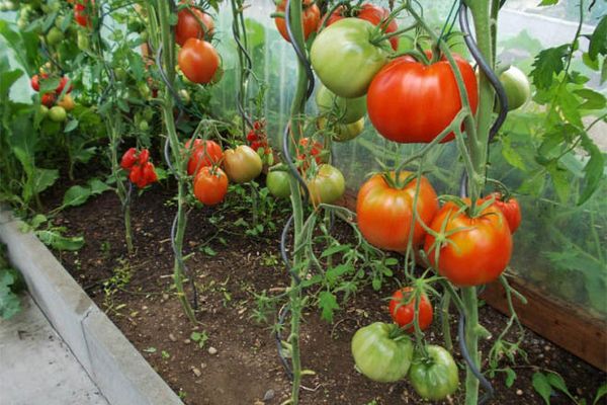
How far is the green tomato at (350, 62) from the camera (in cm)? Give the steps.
Edge pixels: (371, 22), (327, 88)
Actual span ~ 10.7 cm
Span in pixels = sqrt((371 - 327)**2 + (88 - 22)**2) = 79 px
Focal length ~ 490 px
Distance = focal length * actual span / span in pixels = 490 * 10.7 / 79 = 66.4 cm
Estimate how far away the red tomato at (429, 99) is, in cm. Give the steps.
Edge pixels: (366, 99), (478, 99)
Actual span ~ 13.9 cm
Span in pixels = 478 - 366 = 112 px
Distance = focal length * actual span / span in pixels = 490 * 13.9 / 112 = 60.8 cm
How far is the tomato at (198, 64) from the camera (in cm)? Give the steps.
Edge pixels: (198, 38), (198, 84)
Actual span ~ 13.1 cm
Span in pixels = 84 - 38 = 46 px
Distance = focal length * actual span / span in pixels = 490 * 13.1 / 46 = 139.5 cm
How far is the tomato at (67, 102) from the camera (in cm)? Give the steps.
Edge pixels: (58, 105), (70, 93)
Actual span ~ 8.0 cm
Span in pixels = sqrt((70 - 58)**2 + (105 - 93)**2) = 17 px
Distance = focal length * actual span / span in pixels = 490 * 8.0 / 17 = 230.6 cm
